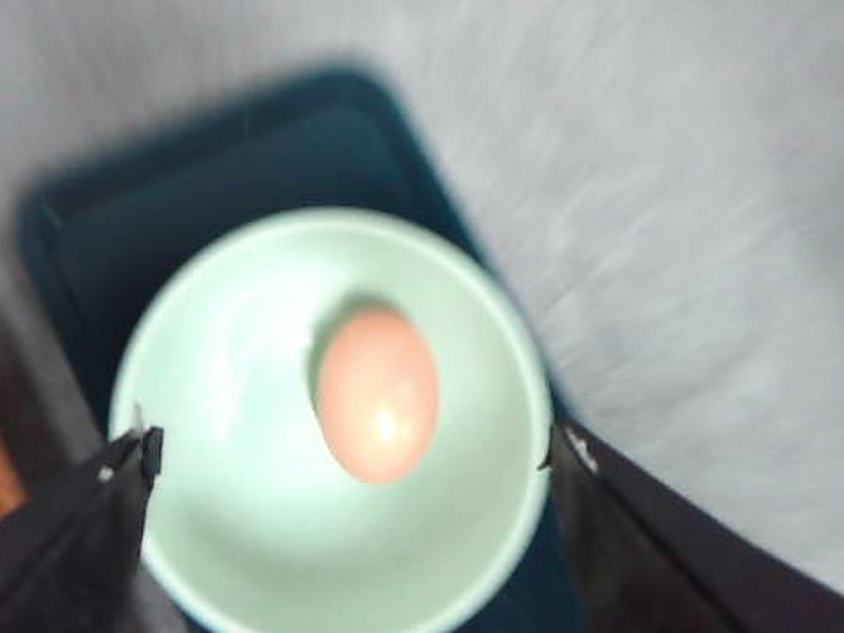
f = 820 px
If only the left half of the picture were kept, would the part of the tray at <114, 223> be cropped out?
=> no
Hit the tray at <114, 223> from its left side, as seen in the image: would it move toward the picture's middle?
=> yes
